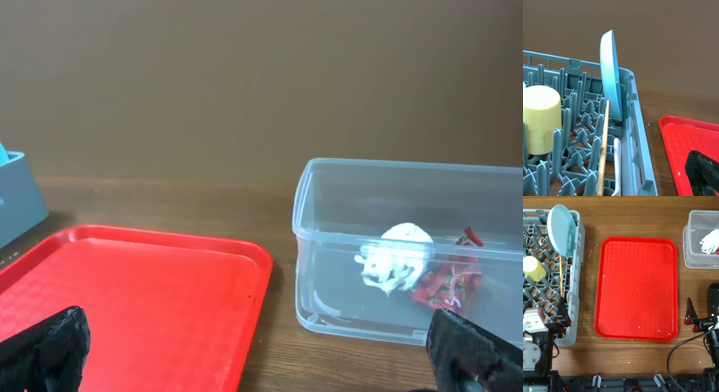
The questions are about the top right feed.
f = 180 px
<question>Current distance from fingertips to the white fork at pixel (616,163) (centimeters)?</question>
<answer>20.2 cm.</answer>
